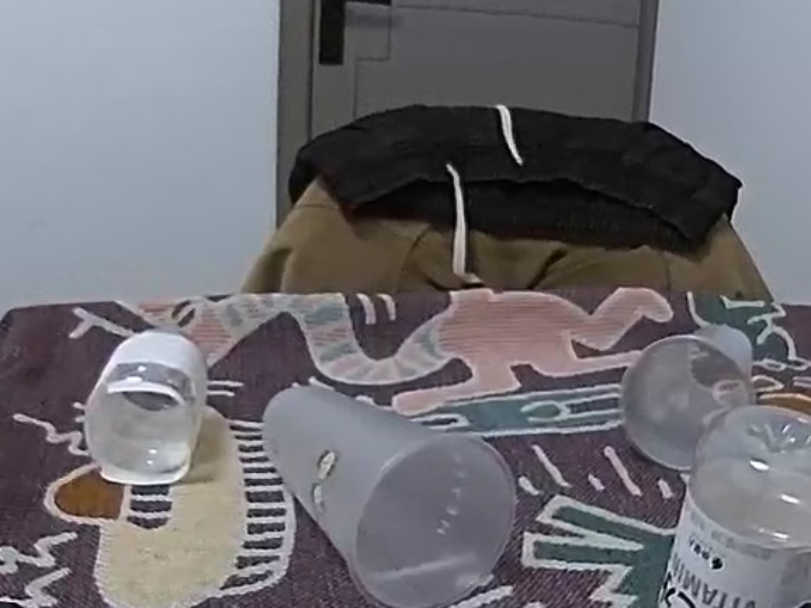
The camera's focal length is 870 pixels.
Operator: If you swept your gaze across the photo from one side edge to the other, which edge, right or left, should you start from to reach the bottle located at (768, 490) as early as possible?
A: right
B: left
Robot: A: right
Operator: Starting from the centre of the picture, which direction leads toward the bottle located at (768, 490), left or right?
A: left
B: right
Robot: B: right
